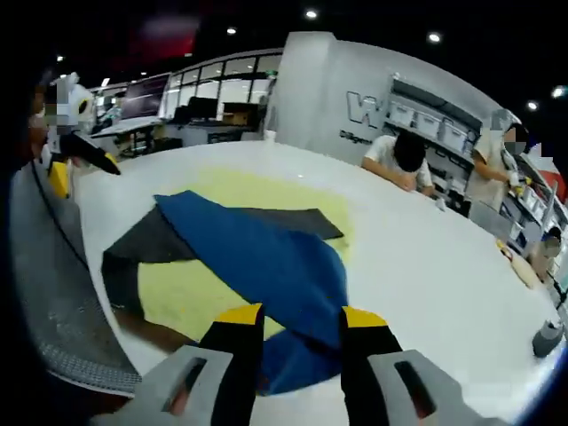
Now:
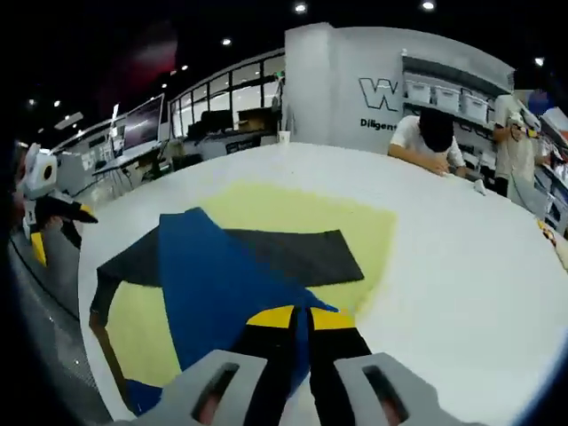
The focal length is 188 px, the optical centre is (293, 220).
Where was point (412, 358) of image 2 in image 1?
[362, 291]
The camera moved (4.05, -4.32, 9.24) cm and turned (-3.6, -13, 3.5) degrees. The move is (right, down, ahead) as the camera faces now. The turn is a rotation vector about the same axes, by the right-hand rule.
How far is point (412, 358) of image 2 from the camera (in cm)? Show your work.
Match in image 1: (362, 291)
Lens distortion: too large to triangulate
Depth by eye ≈ 9.7 cm
